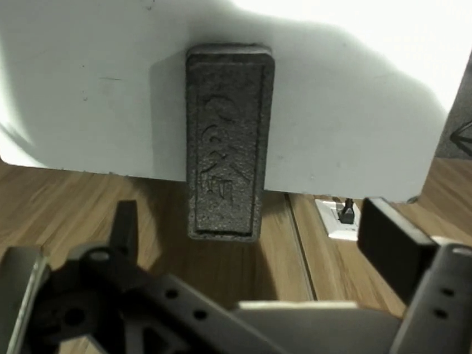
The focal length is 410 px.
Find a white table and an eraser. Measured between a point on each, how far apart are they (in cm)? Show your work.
White table: pixel (71, 105), depth ~ 28.2 cm
Eraser: pixel (228, 149), depth ~ 24.8 cm
Difference in the image plane ~ 10.9 cm
Depth difference = 28.2 - 24.8 = 3.4 cm
Distance = sqrt(difference in the image plane**2 + depth difference**2) = sqrt(10.9**2 + 3.4**2) = 11.4 cm
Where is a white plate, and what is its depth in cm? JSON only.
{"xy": [342, 231], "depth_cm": 77.0}
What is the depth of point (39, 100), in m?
0.284
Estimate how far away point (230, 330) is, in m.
0.077
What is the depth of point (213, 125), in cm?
24.3
